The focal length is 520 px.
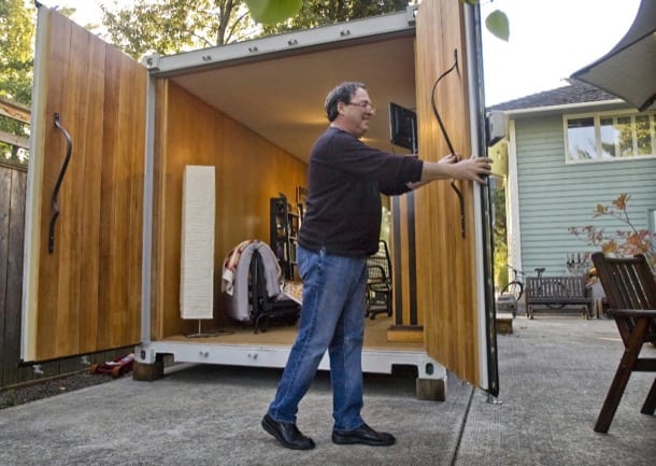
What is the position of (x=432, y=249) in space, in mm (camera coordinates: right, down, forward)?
(538, 83, 2678)

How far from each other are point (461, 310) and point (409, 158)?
0.64 m

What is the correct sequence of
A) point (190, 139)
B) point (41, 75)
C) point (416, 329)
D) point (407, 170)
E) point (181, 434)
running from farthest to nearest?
point (190, 139)
point (416, 329)
point (41, 75)
point (181, 434)
point (407, 170)

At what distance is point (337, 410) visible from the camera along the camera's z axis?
2213 mm

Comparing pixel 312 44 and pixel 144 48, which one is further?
pixel 144 48

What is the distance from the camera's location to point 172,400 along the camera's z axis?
3082 millimetres

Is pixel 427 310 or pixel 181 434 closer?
pixel 181 434

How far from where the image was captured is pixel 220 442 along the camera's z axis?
224cm

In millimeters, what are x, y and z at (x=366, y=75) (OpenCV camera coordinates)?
(314, -1291, 4289)

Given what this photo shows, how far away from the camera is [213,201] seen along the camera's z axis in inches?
174

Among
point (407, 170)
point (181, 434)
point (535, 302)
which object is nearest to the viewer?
point (407, 170)

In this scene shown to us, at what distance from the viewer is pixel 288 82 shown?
4414 mm

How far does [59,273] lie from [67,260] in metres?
0.09

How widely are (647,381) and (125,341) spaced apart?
3446 mm

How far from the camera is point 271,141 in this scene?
654 cm

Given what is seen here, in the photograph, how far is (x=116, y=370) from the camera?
4.01 m

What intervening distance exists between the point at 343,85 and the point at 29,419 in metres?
2.32

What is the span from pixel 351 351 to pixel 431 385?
102cm

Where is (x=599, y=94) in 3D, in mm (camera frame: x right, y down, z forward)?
(5535, -2828, 10633)

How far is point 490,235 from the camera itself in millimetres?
1877

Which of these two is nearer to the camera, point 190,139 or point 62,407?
point 62,407

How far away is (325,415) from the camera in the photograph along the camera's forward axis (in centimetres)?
270

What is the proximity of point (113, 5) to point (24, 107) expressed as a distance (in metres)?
8.08
